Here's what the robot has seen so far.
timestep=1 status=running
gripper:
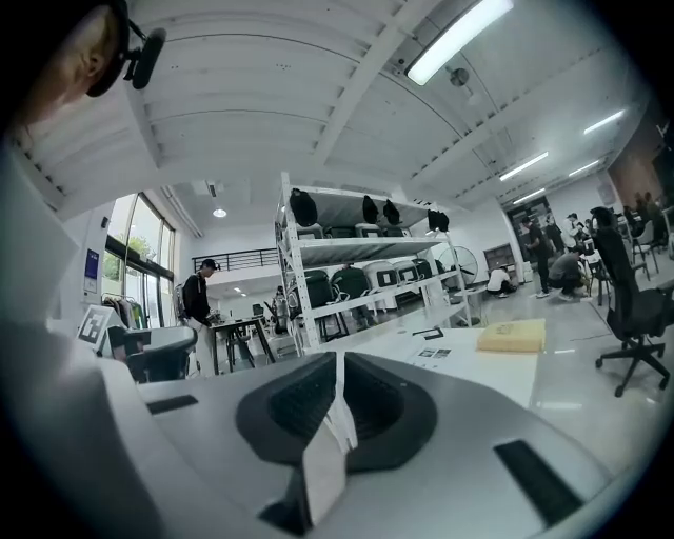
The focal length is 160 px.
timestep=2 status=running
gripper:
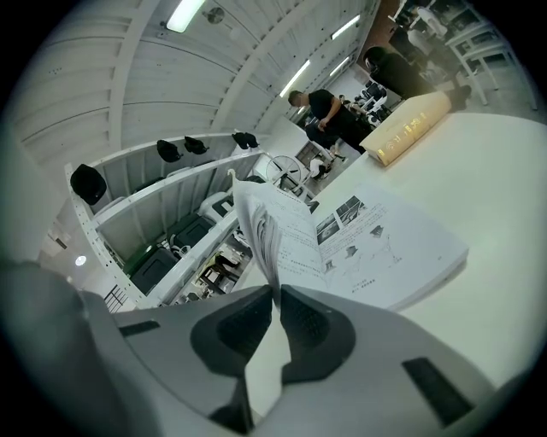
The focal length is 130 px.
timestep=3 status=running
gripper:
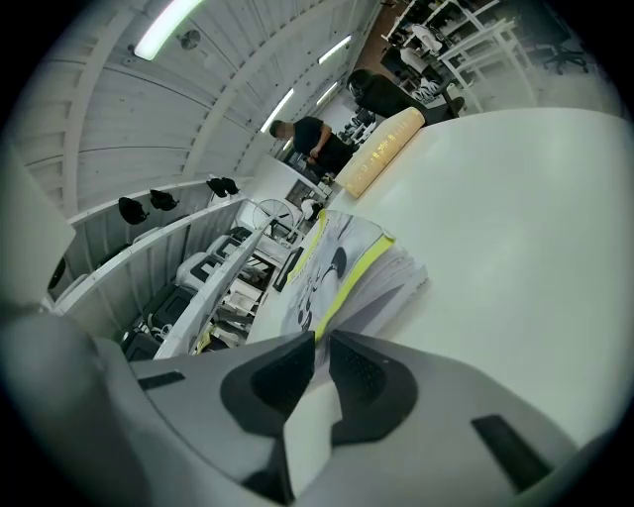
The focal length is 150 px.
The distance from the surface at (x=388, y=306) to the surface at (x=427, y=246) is 0.2 feet.
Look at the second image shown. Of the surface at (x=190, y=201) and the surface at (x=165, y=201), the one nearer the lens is the surface at (x=165, y=201).
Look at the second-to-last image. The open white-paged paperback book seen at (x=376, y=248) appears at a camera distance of 0.4 feet.
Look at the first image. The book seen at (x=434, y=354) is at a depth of 1.7 feet.
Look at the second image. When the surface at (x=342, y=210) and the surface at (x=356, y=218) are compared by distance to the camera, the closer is the surface at (x=356, y=218).
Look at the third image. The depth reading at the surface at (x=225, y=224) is 4.9 feet.
